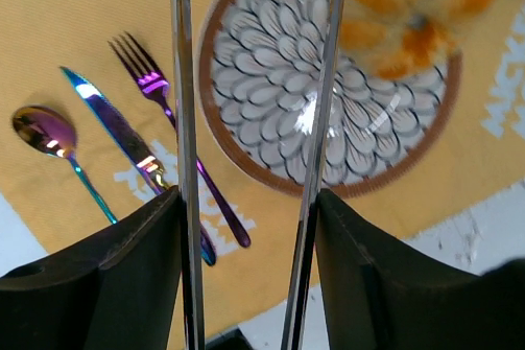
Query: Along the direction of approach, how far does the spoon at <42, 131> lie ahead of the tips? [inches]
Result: The spoon at <42, 131> is 5.2 inches ahead.
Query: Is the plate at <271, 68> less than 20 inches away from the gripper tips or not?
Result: Yep.
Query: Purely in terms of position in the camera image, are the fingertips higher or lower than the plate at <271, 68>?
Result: In the camera image, the fingertips appear lower than the plate at <271, 68>.
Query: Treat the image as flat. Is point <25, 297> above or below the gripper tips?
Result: In the image, point <25, 297> is below the gripper tips.
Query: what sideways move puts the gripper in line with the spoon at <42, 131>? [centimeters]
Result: I'd say 17.3 centimeters left.
